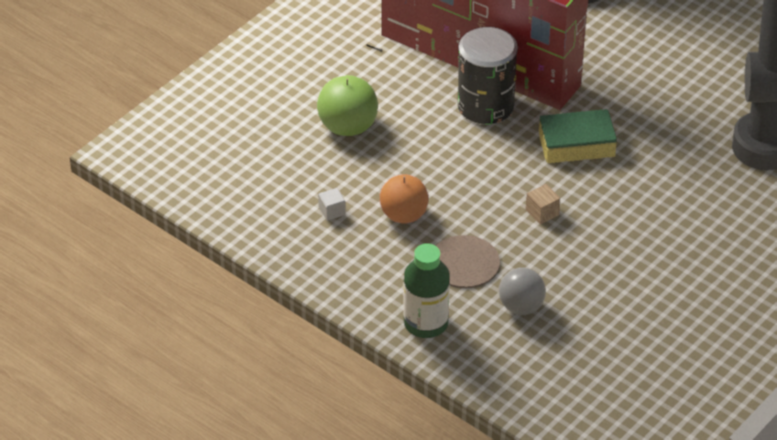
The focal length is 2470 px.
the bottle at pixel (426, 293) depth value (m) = 2.9
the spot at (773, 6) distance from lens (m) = 3.0
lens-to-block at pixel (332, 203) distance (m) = 3.1
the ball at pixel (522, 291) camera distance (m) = 2.9
